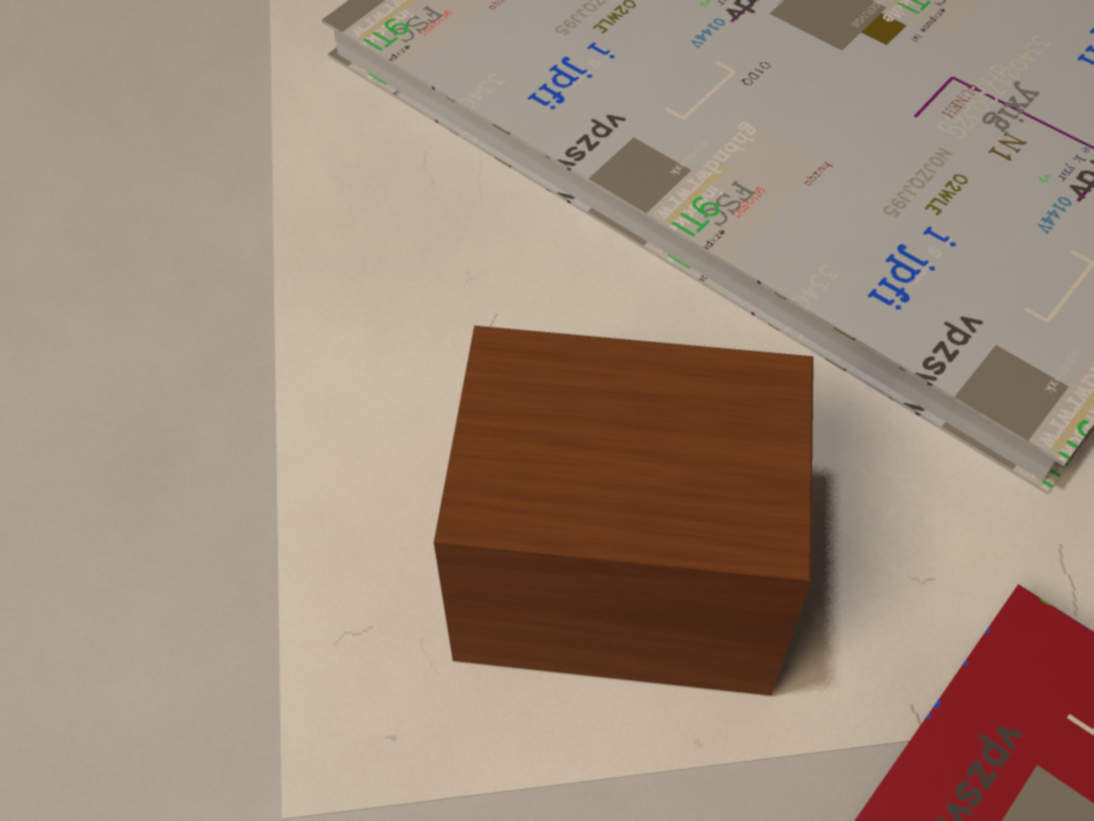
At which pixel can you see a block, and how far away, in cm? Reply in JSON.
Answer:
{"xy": [628, 509], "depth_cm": 20.7}

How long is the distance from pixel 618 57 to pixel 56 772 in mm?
194

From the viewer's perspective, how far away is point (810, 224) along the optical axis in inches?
11.19

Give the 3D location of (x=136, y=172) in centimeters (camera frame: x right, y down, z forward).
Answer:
(-9.4, -5.5, 31.0)

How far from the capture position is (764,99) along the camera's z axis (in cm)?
30.5

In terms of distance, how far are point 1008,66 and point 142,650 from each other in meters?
0.227

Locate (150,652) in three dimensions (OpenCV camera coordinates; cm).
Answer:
(-7.2, 4.4, 24.4)

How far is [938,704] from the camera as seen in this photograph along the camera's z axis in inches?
8.78

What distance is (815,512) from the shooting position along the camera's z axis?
0.259 m

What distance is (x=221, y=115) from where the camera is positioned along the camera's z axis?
1.051 feet

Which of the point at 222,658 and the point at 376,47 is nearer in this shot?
the point at 222,658

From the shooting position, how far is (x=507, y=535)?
8.07 inches

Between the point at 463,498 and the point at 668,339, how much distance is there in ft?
0.287

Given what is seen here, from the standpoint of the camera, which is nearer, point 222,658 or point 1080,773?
point 1080,773

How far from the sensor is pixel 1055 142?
0.975 ft

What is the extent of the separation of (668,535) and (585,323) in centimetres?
8.9

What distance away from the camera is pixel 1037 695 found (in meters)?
0.224

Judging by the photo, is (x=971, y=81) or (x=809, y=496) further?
(x=971, y=81)
